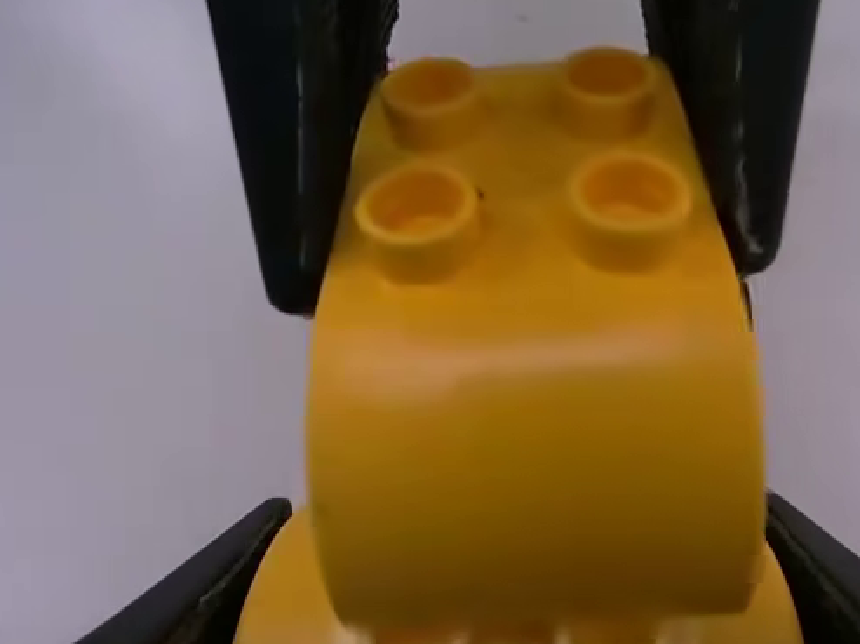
required vertical TCP shift to the curved yellow block seen at (535, 432), wrist frame: 4 cm up
